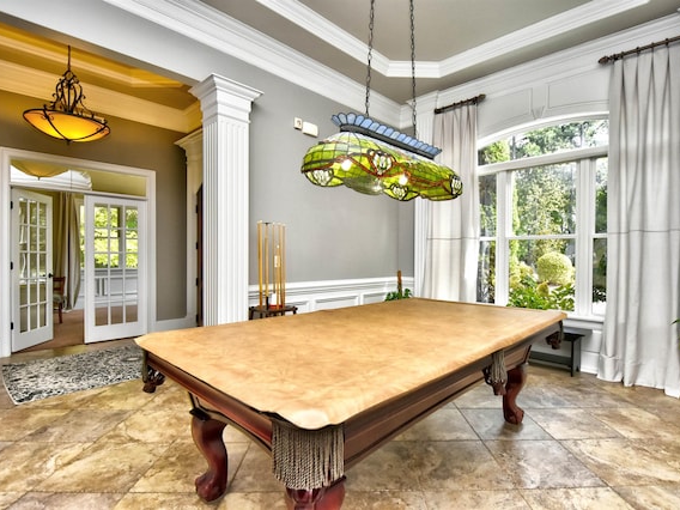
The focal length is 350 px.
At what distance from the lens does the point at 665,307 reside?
2890 mm

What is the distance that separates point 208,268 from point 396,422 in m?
2.41

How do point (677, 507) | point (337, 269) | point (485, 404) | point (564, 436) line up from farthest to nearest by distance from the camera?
point (337, 269) > point (485, 404) > point (564, 436) > point (677, 507)

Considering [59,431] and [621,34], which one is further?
[621,34]

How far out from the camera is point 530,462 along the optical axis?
75.4 inches

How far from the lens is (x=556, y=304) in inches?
146

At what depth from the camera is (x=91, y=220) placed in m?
4.71

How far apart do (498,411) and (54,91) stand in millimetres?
5705

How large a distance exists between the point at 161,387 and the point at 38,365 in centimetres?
159

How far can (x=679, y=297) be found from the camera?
9.31 feet

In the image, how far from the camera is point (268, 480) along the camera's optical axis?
1.80 metres

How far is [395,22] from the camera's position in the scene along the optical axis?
129 inches

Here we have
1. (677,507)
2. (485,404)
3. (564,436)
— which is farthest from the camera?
(485,404)

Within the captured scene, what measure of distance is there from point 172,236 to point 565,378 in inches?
207

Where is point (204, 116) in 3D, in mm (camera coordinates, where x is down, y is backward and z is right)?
(-1265, -3281, -1238)

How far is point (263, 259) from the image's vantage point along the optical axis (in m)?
3.48

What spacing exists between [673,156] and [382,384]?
3452mm

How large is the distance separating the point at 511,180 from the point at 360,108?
200 centimetres

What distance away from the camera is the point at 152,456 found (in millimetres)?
2018

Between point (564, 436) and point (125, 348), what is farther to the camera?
point (125, 348)

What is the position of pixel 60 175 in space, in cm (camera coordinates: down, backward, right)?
(-104, -474, -364)

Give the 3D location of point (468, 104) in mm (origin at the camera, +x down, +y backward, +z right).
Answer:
(-1776, -4141, 1524)
